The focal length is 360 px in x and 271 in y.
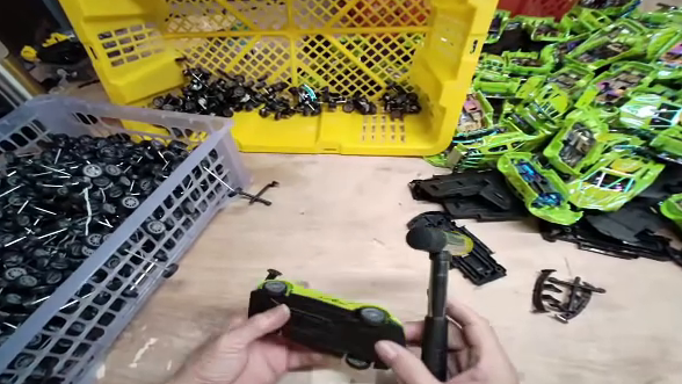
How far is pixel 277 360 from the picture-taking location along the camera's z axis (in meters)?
0.295

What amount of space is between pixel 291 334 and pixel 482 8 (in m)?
0.452

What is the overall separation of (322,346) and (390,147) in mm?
373

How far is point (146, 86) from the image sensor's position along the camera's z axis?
1.743ft

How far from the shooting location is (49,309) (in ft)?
0.772

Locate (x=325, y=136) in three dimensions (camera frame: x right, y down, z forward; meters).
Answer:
(-0.026, -0.109, 0.558)

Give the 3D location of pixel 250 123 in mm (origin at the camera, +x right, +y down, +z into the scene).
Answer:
(-148, -147, 592)

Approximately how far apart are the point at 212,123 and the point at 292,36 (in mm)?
276

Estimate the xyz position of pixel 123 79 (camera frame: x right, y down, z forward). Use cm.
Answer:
(-29.7, -20.4, 48.4)

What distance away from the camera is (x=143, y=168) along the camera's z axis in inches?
16.81

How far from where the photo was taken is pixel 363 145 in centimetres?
54.6

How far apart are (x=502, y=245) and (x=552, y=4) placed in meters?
0.694

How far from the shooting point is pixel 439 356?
248mm

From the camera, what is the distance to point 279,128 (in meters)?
0.580

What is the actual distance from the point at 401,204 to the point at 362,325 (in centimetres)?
25.6

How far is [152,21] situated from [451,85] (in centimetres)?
45.1

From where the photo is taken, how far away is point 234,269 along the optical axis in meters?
0.398

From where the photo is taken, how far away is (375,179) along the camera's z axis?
51.3 centimetres
